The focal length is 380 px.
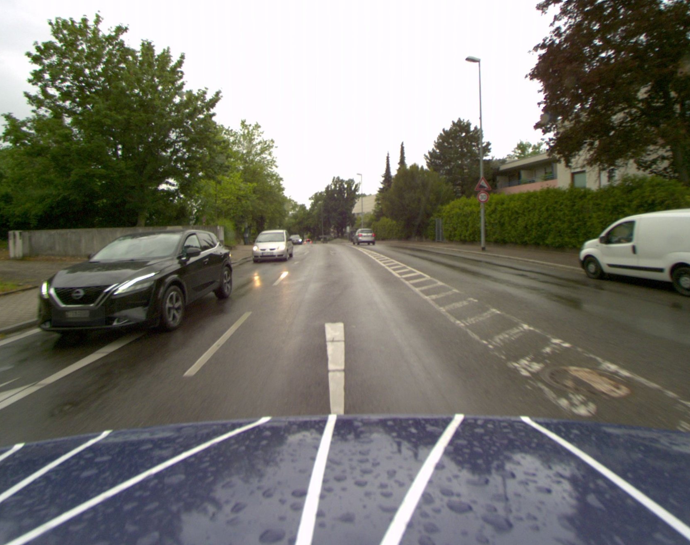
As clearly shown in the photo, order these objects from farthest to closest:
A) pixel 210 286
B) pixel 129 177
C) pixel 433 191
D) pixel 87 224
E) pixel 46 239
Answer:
pixel 433 191 → pixel 87 224 → pixel 129 177 → pixel 46 239 → pixel 210 286

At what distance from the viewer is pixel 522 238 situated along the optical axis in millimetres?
19437

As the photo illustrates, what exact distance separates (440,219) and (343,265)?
2094 cm

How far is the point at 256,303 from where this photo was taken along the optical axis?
331 inches

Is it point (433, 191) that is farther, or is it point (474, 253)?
point (433, 191)

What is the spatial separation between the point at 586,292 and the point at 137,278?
10.7 m

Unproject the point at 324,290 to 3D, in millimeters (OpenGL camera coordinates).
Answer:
(-533, -409, -9653)

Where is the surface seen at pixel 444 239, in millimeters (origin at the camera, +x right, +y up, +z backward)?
(8532, 2908, -32311)

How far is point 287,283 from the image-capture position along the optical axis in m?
11.0

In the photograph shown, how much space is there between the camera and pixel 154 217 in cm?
2494

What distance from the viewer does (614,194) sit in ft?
44.8

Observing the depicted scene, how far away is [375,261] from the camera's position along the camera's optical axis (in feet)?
54.1

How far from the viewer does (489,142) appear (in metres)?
40.9

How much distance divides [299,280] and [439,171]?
3378 cm

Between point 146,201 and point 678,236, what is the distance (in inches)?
880

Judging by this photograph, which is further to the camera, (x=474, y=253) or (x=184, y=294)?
(x=474, y=253)

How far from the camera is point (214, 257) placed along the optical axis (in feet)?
26.5

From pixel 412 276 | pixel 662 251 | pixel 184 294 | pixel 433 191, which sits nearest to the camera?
pixel 184 294

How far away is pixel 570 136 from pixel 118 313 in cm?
1815

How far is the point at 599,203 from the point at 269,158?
131 feet

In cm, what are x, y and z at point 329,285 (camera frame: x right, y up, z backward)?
(-42, -33, -1030)

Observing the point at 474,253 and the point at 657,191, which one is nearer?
the point at 657,191

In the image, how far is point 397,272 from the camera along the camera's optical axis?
12.4 m
